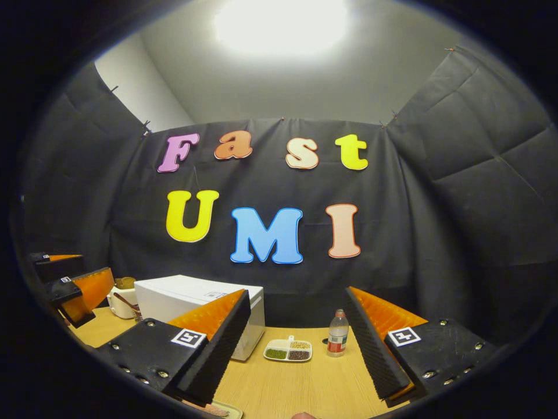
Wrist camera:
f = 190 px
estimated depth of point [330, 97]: 79 inches.
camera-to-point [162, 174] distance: 41 inches.
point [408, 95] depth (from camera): 63 inches.
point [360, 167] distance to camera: 37 inches.
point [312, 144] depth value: 41 inches.
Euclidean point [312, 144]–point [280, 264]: 31 inches.
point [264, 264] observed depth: 33 inches.
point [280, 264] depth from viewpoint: 33 inches.
